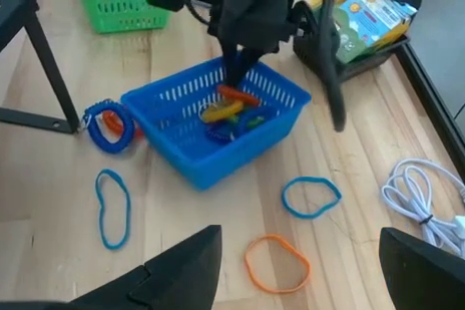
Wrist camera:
Does reaching the green tray at (137, 18) mean moving the hand left or right? -> left
The green tray at (137, 18): how far above or below the gripper axis, as the wrist camera sees it? -> 0.106 meters up
How far ahead of the fingertips, in the direction they point, is the green tray at (137, 18)? -> 0.359 meters
